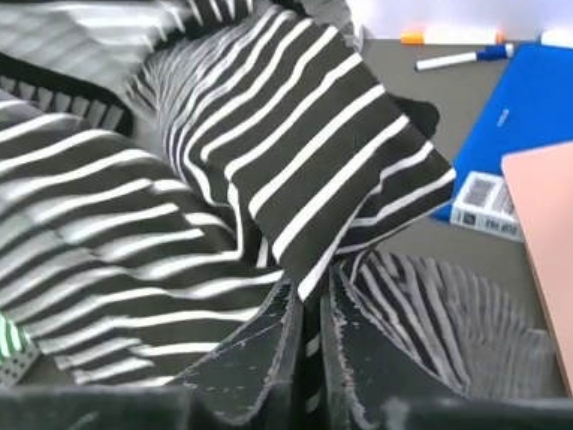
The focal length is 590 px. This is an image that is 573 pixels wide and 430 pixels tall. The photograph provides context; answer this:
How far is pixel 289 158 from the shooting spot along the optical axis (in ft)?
0.471

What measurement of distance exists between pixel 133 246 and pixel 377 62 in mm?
592

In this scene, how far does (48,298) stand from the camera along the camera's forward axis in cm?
18.0

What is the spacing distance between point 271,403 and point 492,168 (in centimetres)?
51.3

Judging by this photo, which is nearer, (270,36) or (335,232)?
(335,232)

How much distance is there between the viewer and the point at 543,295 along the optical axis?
0.415 m

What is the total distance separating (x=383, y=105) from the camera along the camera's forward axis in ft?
0.473

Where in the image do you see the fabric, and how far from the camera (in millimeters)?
[285, 159], 144 millimeters

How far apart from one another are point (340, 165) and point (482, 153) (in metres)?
0.454

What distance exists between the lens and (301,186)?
0.138 metres

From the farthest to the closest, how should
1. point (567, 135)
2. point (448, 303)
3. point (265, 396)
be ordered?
point (567, 135) → point (448, 303) → point (265, 396)

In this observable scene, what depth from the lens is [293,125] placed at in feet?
0.485

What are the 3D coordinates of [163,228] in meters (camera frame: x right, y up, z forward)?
(-0.035, -0.004, 0.173)

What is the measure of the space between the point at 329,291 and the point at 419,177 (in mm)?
46

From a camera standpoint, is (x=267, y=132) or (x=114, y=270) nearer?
(x=267, y=132)

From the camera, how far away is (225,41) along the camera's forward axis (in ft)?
0.594

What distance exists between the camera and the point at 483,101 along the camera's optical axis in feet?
1.995

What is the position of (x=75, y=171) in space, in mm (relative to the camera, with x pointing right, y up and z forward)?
(-62, 13, 178)
